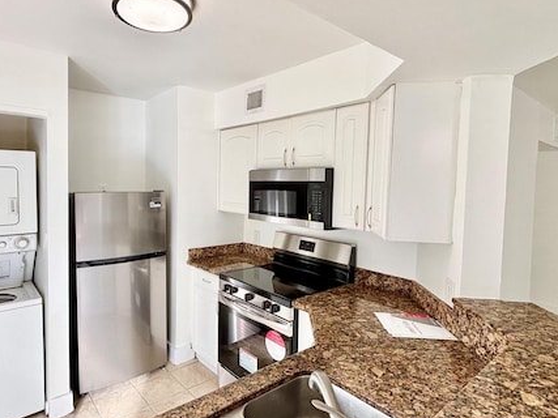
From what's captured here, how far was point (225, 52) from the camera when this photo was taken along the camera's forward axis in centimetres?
206

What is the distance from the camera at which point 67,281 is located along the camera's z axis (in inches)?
85.9

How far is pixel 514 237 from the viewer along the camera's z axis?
7.79ft

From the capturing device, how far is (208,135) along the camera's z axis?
299 centimetres

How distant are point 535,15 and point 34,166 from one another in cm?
273

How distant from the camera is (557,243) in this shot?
4282 millimetres

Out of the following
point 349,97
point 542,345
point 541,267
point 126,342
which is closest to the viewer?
point 542,345

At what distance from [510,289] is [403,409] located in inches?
72.1

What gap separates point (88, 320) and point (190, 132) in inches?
69.3

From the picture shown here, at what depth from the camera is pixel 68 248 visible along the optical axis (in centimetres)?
221

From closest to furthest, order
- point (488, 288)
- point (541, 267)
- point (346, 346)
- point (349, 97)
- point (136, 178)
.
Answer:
point (346, 346) < point (488, 288) < point (349, 97) < point (136, 178) < point (541, 267)

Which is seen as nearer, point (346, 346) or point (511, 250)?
point (346, 346)

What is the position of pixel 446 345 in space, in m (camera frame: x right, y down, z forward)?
(0.74, 0.62, 1.58)

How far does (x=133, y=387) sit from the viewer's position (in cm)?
256

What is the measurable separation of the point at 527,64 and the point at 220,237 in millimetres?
2515

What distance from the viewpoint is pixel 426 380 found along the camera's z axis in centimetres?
125

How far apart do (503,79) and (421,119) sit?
389 mm

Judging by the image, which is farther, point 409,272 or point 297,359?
point 409,272

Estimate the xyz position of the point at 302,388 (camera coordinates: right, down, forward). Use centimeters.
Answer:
(7, 65, 120)

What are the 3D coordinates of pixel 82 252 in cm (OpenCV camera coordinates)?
(-148, 33, 226)

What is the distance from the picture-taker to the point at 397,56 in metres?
1.48

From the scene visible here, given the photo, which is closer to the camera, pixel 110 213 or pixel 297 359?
pixel 297 359

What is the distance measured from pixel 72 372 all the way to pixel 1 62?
7.45 ft
